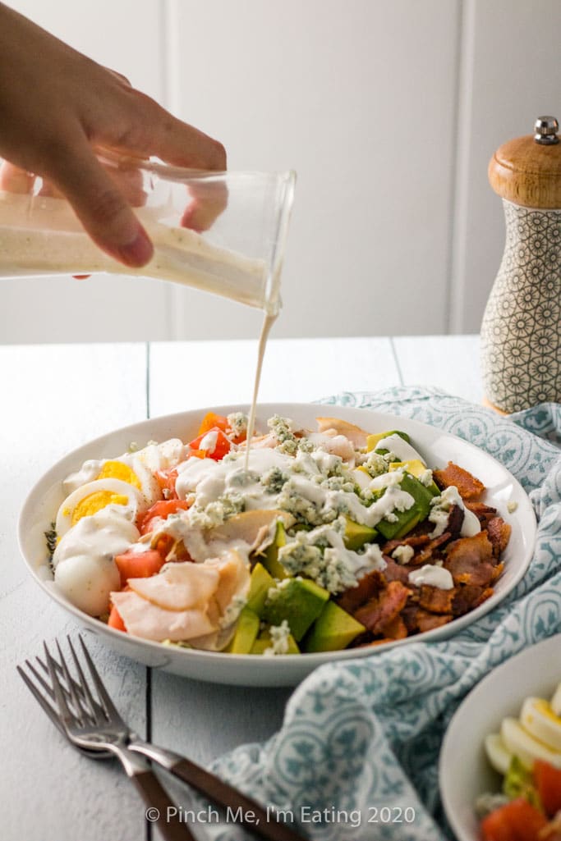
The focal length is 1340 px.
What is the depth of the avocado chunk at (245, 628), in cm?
66.2
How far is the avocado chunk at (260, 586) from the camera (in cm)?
67.0
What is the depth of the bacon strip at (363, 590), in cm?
69.3
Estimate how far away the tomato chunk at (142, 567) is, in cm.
71.0
